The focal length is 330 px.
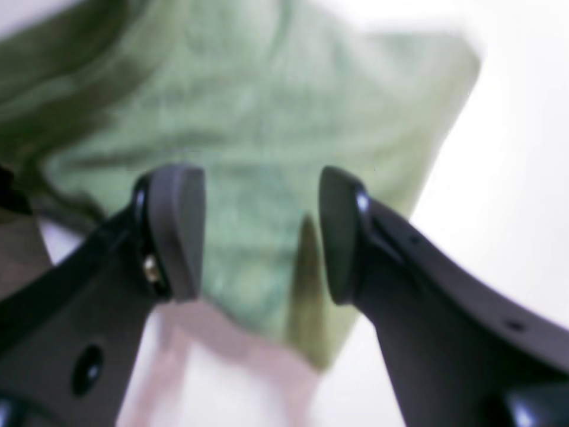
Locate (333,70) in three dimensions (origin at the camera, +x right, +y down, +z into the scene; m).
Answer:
(0.026, -0.078, 0.179)

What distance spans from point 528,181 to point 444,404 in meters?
0.148

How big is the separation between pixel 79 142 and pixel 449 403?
0.655ft

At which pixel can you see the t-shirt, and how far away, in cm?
(260, 107), 17.9 cm

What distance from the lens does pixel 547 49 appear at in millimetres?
183

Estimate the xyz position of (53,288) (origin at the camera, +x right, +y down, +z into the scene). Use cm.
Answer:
(-4.6, 1.5, 6.1)

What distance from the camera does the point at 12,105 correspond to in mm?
169

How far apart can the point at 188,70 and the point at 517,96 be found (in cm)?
17.9

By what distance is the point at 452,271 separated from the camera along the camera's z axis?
0.069m

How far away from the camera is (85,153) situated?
17.3 cm

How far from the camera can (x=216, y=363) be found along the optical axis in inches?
6.27

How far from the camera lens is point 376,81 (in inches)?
6.94

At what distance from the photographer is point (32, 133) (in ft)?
0.568

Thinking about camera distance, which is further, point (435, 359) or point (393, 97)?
point (393, 97)

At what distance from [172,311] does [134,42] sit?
0.491 ft

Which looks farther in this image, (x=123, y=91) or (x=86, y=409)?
(x=123, y=91)

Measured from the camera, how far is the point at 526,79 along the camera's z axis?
0.180 metres
